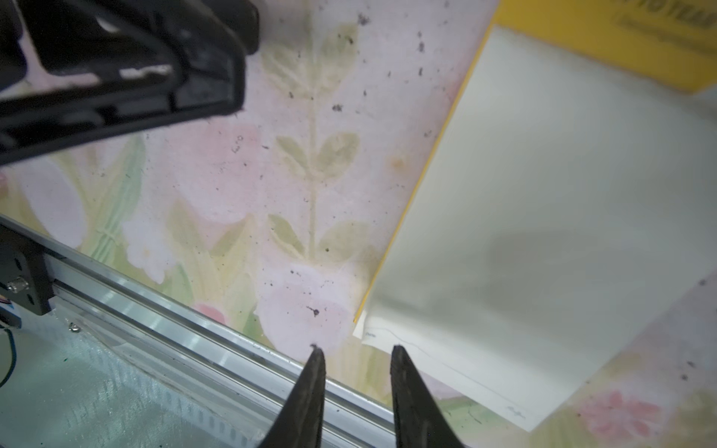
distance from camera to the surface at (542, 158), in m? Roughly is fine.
It's about 0.08 m away.

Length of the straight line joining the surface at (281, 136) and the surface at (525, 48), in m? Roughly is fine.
Roughly 0.09 m.

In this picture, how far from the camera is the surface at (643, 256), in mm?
The depth is 84 mm.

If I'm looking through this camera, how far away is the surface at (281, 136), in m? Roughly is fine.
It's about 0.11 m away.

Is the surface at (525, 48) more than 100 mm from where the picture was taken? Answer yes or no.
no

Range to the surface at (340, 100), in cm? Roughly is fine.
About 10 cm.

